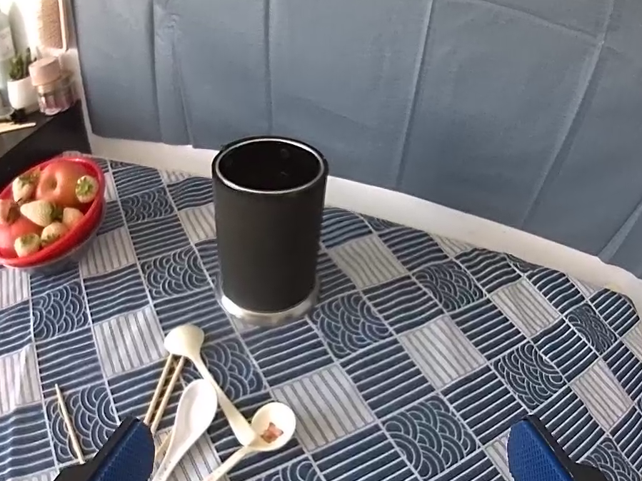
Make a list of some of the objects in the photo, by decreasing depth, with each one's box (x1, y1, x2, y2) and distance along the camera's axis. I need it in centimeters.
- potted plant: [7, 49, 38, 111], 59.7 cm
- black cylindrical container: [212, 136, 328, 325], 45.9 cm
- red apple: [33, 159, 84, 208], 44.8 cm
- strawberry: [76, 175, 99, 204], 44.7 cm
- strawberry: [12, 172, 39, 203], 43.1 cm
- white spoon: [164, 324, 256, 446], 41.9 cm
- strawberry: [20, 201, 58, 227], 41.8 cm
- strawberry: [14, 233, 41, 258], 40.6 cm

